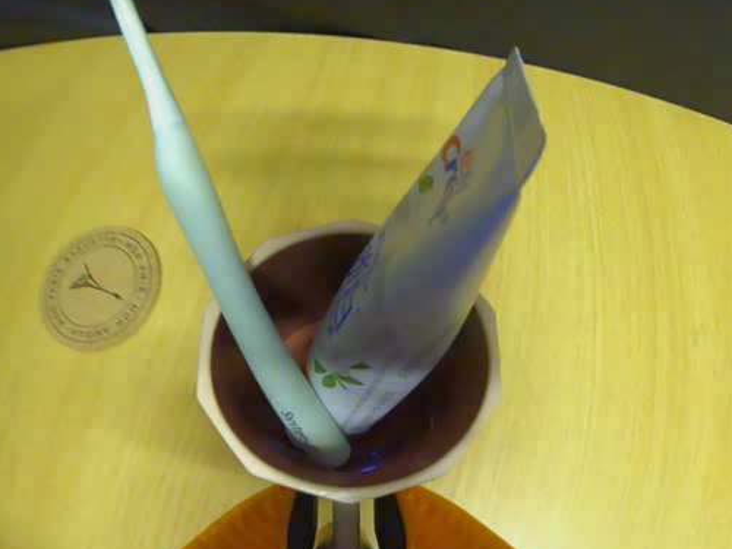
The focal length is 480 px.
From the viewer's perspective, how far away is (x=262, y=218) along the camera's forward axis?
0.985 ft

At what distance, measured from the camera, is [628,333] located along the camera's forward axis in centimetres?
26.2

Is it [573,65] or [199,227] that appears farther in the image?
[573,65]

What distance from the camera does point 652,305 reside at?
27.0cm

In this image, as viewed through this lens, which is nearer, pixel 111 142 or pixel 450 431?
pixel 450 431

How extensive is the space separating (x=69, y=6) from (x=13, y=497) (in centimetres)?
49.0

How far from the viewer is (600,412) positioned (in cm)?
23.9

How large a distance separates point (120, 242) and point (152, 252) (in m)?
0.029

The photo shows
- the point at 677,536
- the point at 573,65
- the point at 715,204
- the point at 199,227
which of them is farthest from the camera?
the point at 573,65

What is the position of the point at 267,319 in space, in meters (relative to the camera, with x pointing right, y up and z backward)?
(-0.023, -0.012, -0.107)

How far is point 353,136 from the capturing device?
1.093 ft

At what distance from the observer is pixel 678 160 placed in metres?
0.325

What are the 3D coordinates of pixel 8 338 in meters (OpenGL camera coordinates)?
(-0.245, -0.052, -0.254)

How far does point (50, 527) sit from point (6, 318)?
0.166 metres

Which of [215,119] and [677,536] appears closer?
[677,536]

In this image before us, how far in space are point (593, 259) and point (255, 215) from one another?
225 mm

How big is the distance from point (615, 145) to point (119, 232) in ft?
1.259

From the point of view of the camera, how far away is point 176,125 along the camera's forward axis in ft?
0.302

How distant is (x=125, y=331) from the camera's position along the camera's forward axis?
26.0 centimetres

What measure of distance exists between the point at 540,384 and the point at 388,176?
0.181 m

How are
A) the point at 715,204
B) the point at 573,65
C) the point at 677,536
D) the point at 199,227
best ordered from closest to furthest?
the point at 199,227 → the point at 677,536 → the point at 715,204 → the point at 573,65

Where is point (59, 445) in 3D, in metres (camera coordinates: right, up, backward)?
(-0.184, -0.120, -0.224)

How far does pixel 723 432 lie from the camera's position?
0.740ft
